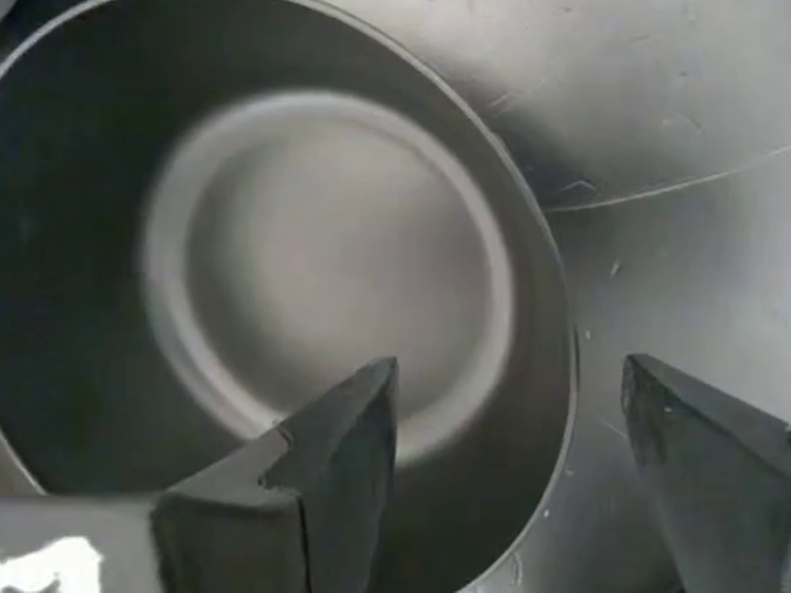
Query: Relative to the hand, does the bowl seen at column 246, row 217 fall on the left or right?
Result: Left, as far as I can tell.
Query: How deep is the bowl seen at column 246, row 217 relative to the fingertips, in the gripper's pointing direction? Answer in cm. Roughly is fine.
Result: 10 cm more.
